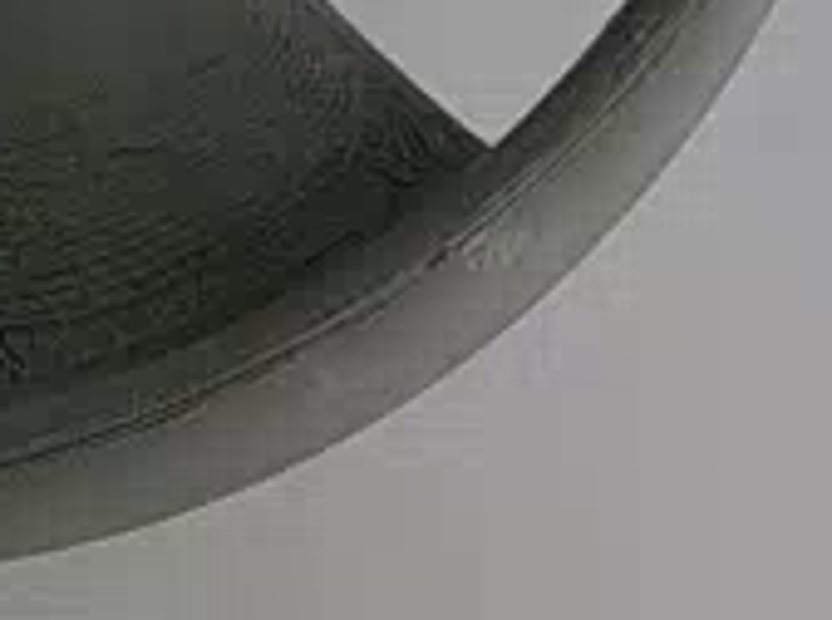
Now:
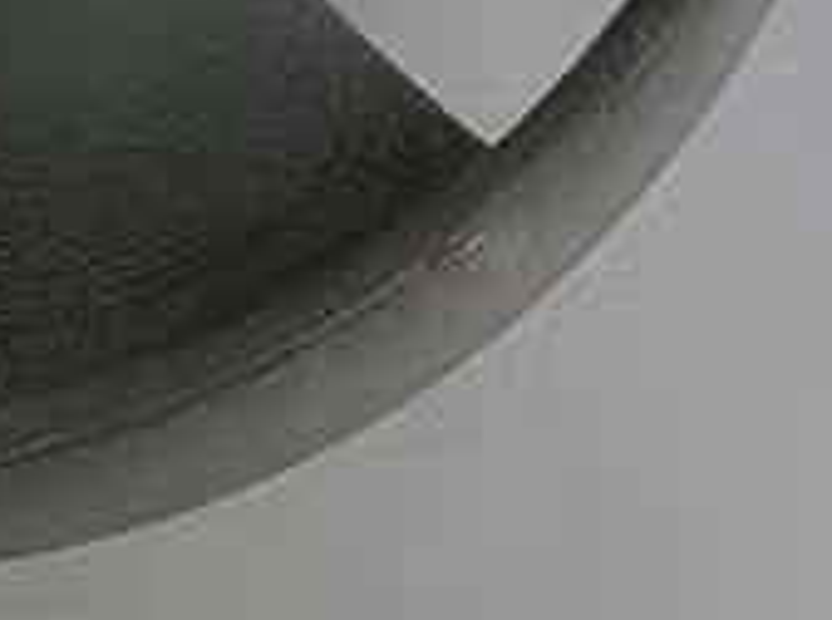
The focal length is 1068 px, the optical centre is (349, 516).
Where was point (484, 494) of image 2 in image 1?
[390, 539]
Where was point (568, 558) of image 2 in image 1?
[464, 596]
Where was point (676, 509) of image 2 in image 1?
[561, 552]
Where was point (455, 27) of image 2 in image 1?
hidden
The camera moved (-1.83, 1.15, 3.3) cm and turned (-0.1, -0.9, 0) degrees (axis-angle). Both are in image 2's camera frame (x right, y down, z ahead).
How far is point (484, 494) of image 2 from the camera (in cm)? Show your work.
Same point in image 1: (390, 539)
Lens distortion: small
Corrected for the turn = (390, 539) rotated by (0.1, 0.9, 0) degrees = (407, 537)
Disparity in x = 407 - 484 = -77 px
Pixels from centre = 407 - 349 = 58 px
Depth = (focal length * move right - pixels from centre * move ahead) / disparity = (1068 * (-1.83) - 58 * 3.3) / (-77) = (-1954.44 - 191.4) / (-77) = -2145.84 / (-77) = 27.9 cm
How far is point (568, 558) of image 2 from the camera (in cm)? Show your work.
Same point in image 1: (464, 596)
Lens distortion: small
Corrected for the turn = (464, 596) rotated by (0.1, 0.9, 0) degrees = (481, 594)
Disparity in x = 481 - 568 = -87 px
Pixels from centre = 481 - 349 = 132 px
Depth = (focal length * move right - pixels from centre * move ahead) / disparity = (1068 * (-1.83) - 132 * 3.3) / (-87) = (-1954.44 - 435.6) / (-87) = -2390.04 / (-87) = 27.5 cm
